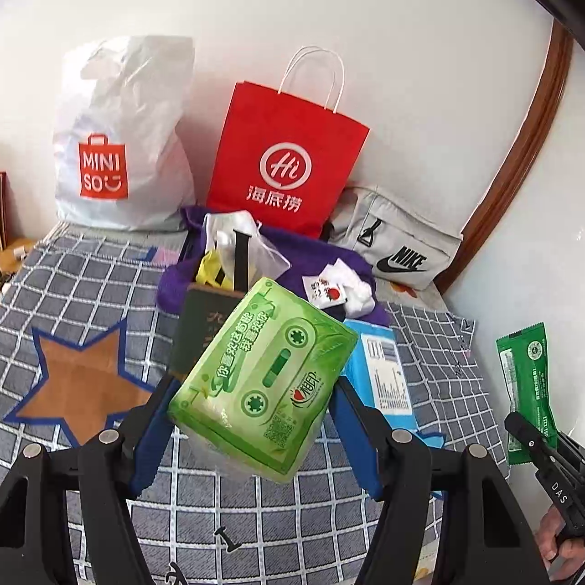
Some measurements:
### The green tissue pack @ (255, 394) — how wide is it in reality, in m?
0.054 metres

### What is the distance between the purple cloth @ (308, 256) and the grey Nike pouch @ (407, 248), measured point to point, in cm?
22.1 centimetres

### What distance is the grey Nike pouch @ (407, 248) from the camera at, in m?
0.518 metres

